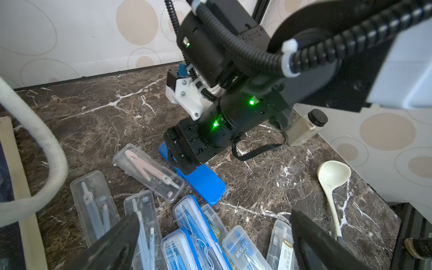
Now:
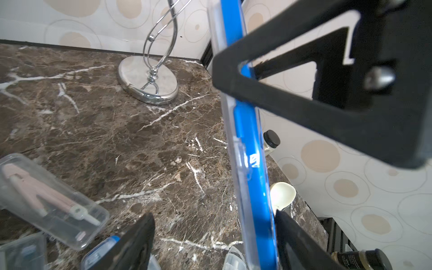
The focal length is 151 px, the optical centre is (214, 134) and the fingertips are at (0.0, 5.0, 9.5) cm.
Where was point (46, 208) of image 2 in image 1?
[149, 176]
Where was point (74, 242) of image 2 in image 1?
[167, 197]
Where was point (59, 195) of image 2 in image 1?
[154, 168]
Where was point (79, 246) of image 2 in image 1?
[170, 200]
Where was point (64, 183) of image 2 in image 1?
[156, 161]
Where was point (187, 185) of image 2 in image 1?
[236, 164]
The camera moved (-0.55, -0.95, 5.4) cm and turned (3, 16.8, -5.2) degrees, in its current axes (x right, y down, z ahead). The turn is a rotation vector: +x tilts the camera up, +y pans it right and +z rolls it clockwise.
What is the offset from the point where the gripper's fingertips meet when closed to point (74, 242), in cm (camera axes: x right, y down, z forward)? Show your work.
Same point in image 1: (167, 197)
Lens distortion: small
Without the rotation = (167, 197) rotated by (-3, -16.8, 5.2) degrees = (102, 210)
Disparity in y = 210 - 242 = -32 px
Pixels from centre = 210 - 134 = 76 px
Depth = (focal length * move down - pixels from centre * move ahead) / disparity = (151 * (-0.95) - 76 * 5.4) / (-32) = (-143.45 - 410.4) / (-32) = -553.85 / (-32) = 17.3 cm
Right of the camera: about -16.1 cm
Down from the camera: about 11.6 cm
Offset = (right, down, depth) - fingertips = (-16.1, 11.6, 17.3) - (0.0, 5.0, 9.5) = (-16.1, 6.6, 7.8) cm
Is that point where the fingertips would close? no
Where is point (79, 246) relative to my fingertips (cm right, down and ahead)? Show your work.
Same point in image 1: (170, 200)
Lens distortion: small
Without the rotation = (170, 200) rotated by (-3, -16.8, 5.2) degrees = (106, 214)
Disparity in y = 214 - 246 = -32 px
Pixels from centre = 214 - 134 = 80 px
Depth = (focal length * move down - pixels from centre * move ahead) / disparity = (151 * (-0.95) - 80 * 5.4) / (-32) = (-143.45 - 432) / (-32) = -575.45 / (-32) = 18.0 cm
Right of the camera: about -16.1 cm
Down from the camera: about 12.5 cm
Offset = (right, down, depth) - fingertips = (-16.1, 12.5, 18.0) - (0.0, 5.0, 9.5) = (-16.1, 7.5, 8.5) cm
Is that point where the fingertips would close? no
